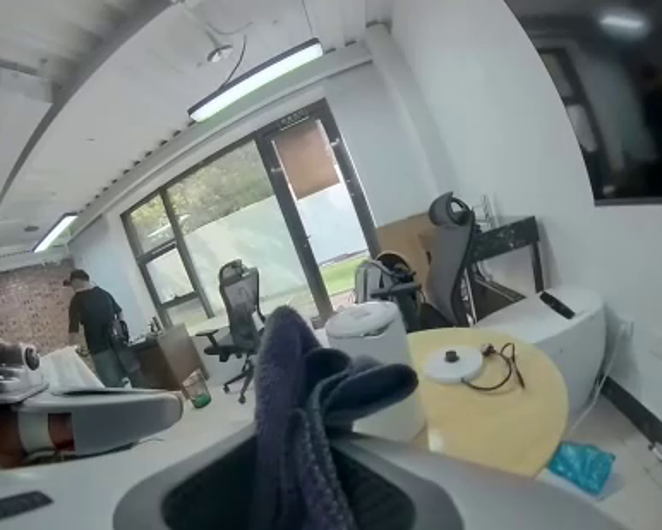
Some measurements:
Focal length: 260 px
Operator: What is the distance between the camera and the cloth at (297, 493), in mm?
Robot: 70 mm
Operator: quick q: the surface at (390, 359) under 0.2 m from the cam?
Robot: No
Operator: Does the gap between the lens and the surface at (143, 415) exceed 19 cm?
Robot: No
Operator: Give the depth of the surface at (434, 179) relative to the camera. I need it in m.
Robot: 2.255 m
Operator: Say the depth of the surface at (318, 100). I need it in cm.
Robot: 280.4 cm
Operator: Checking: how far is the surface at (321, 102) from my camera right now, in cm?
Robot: 282.3 cm
